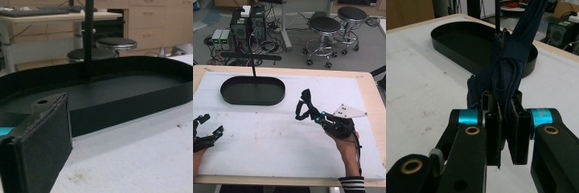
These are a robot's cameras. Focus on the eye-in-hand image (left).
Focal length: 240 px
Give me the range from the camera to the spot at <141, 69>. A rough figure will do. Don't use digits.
Eighteen inches

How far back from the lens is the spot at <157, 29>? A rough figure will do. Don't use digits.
One hundred one inches

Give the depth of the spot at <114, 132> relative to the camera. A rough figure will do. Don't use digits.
Ten inches

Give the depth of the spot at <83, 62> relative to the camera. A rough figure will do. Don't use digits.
Sixteen inches

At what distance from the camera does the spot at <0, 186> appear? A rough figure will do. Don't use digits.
Eight inches

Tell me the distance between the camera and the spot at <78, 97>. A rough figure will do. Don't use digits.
Fourteen inches

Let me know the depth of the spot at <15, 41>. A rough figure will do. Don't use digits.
Seventy-four inches

